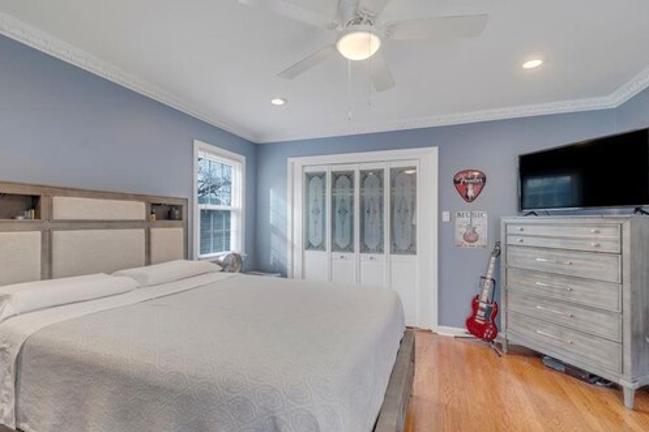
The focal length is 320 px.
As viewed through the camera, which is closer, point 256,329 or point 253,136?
point 256,329

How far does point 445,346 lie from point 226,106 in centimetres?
342

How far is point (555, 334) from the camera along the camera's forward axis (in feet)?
8.82

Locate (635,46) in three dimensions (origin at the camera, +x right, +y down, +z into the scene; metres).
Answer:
(2.16, -1.17, 2.33)

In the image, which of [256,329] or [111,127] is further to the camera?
[111,127]

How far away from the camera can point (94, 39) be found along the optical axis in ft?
7.43

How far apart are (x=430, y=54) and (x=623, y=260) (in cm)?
200

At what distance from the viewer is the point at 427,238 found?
383 centimetres

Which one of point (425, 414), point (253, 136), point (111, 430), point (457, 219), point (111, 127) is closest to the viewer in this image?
point (111, 430)

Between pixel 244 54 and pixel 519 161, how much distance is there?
111 inches

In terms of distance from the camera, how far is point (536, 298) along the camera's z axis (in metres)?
2.88

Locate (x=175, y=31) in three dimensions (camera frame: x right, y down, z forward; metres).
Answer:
(-0.96, -1.18, 2.16)

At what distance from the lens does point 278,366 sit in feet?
3.45

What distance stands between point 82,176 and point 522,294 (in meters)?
3.85

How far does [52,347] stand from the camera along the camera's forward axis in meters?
1.30

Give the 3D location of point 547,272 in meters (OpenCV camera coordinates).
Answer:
(1.93, 0.50, 2.78)

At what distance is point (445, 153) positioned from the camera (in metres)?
3.81

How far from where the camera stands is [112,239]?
8.28ft

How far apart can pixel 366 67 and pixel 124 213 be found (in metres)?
2.27

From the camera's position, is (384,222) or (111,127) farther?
(384,222)

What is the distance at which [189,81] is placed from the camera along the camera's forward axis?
2887 millimetres

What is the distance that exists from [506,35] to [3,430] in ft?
11.3

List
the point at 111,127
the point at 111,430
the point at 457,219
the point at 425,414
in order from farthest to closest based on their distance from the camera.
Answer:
the point at 457,219, the point at 111,127, the point at 425,414, the point at 111,430
